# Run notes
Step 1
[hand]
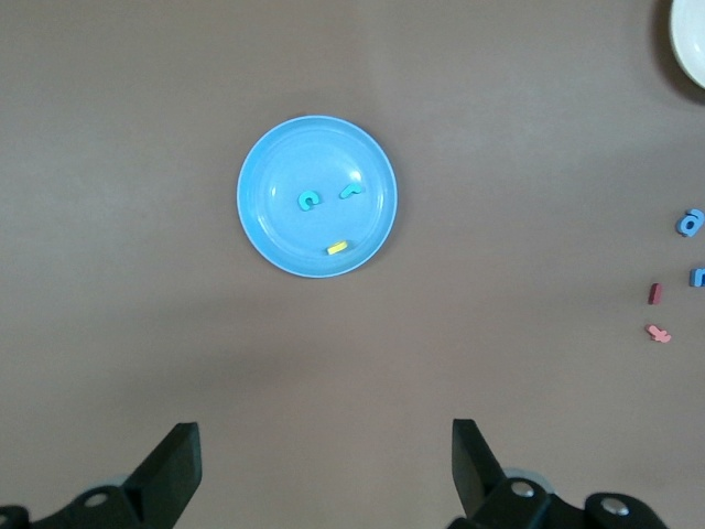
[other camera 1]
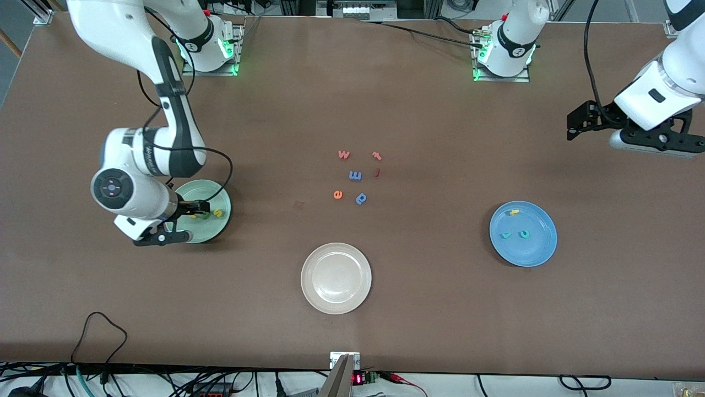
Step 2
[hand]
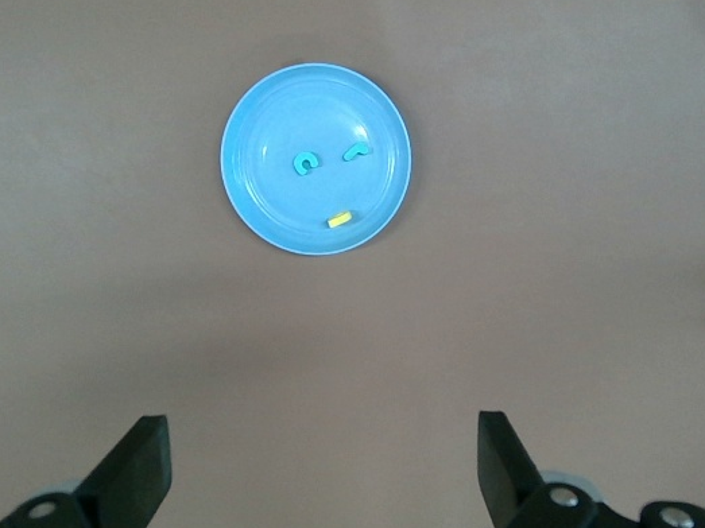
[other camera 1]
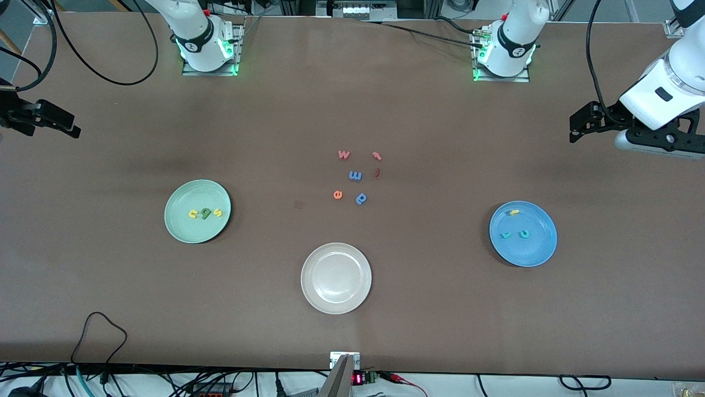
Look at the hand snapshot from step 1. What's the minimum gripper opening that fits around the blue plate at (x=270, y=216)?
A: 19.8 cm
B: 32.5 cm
A
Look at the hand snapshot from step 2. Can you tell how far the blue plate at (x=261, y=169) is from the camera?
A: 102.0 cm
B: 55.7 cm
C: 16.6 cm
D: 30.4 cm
B
